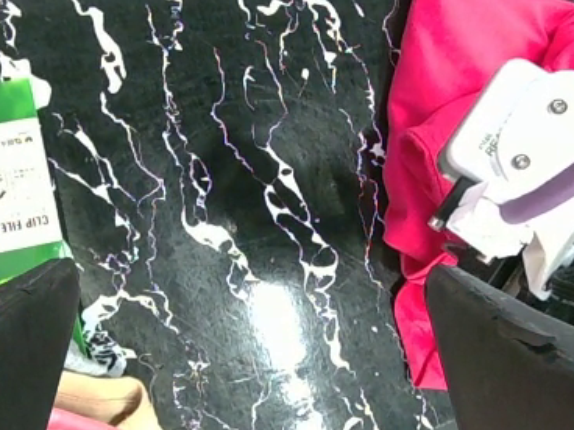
Tell me how far into the scene pixel <339, 422> sits, measured from the camera. Answer: Close to 0.405 m.
Given pixel <14, 399> and pixel <326, 35>, return the one farther from the camera. Answer: Pixel <326, 35>, by depth.
Pixel <7, 384> is how far from the camera? Answer: Around 0.107 m.
Could you check if pixel <290, 222> is closer to the camera than 0.3 m? Answer: No.
Estimate the distance that separates pixel <14, 399> and pixel <339, 422>. Answer: Roughly 0.324 m.
How far away from the viewer does pixel <384, 183> sit? Answer: Somewhere near 0.413 m.
How far away from the viewer does pixel <184, 206> sit? Answer: Depth: 0.374 m.
